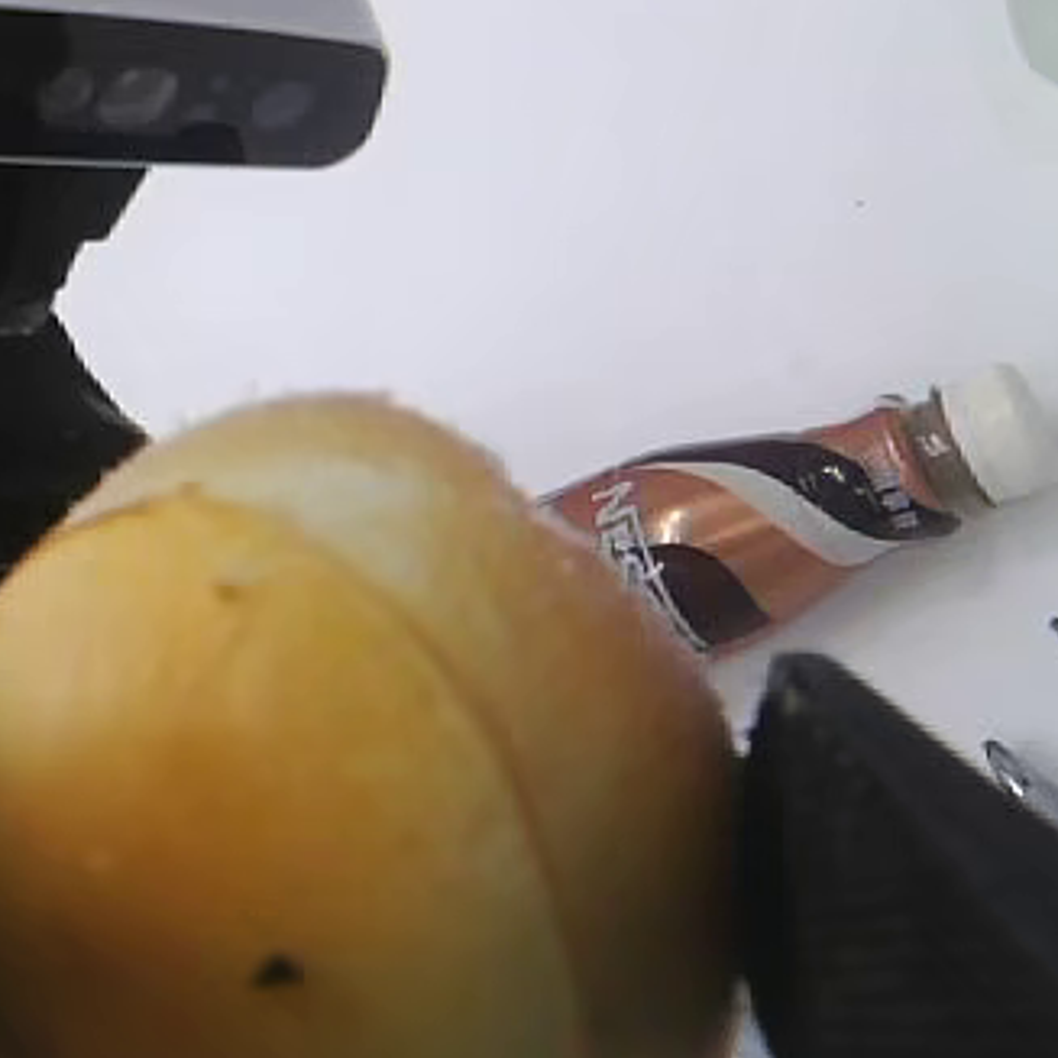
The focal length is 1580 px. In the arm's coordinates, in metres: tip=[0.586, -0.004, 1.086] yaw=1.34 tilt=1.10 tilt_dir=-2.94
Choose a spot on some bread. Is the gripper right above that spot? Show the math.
Bread: pixel (344, 787)
Spot straight below the gripper: (294, 701)
Offset right in the image ≈ 0.016 m
Offset up in the image ≈ -0.013 m
Image right, in the arm's axes = (cos(yaw), sin(yaw)) = (cos(1.34), sin(1.34)) = (0.229, 0.973)
Image up, in the arm's axes = (-sin(yaw), cos(yaw)) = (-0.973, 0.229)
Move = offset right × image right + offset up × image up = 0.016 × (0.229, 0.973) + (-0.013) × (-0.973, 0.229) = (0.016, 0.013) m
Target = tip + move = (0.586, -0.004) + (0.016, 0.013) = (0.602, 0.009) m
Distance to move = √(0.016² + 0.013²) = 0.021 m
Lined up (within 0.02 m)? 0.021 ≥ 0.02, so no
